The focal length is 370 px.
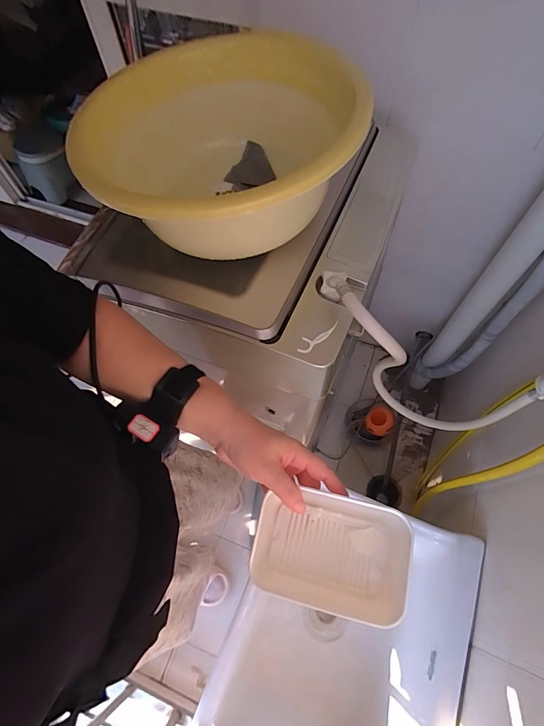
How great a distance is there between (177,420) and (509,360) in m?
0.968

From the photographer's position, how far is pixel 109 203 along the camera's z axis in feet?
1.393

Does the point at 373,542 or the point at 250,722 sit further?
the point at 250,722

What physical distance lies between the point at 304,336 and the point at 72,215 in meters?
1.779

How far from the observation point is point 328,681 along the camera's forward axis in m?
0.897

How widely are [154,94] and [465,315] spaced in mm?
997

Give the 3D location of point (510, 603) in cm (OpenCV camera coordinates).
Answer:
(40.7, 41.1, 64.0)

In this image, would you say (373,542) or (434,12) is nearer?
(373,542)

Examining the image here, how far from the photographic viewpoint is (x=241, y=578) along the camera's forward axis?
1184mm

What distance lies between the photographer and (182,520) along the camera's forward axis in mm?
479

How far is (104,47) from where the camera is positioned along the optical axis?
108.0 cm

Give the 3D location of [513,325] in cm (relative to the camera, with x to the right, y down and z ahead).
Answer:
(62.6, -9.6, 97.0)

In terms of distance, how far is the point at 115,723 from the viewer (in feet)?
2.995

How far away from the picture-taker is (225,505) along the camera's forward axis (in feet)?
2.510

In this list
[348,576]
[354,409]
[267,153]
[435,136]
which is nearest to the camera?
[348,576]

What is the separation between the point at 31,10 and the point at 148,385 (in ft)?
8.605

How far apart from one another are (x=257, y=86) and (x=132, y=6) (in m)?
0.587

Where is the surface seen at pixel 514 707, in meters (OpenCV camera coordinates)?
(0.344, 0.487, 0.529)

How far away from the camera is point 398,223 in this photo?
1207mm

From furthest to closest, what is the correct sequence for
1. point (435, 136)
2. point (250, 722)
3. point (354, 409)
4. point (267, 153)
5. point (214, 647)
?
point (354, 409) → point (214, 647) → point (435, 136) → point (250, 722) → point (267, 153)

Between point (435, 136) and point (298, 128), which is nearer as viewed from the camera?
point (298, 128)

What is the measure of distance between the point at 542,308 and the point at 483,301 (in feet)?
0.702

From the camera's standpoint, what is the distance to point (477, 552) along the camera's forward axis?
0.757 metres
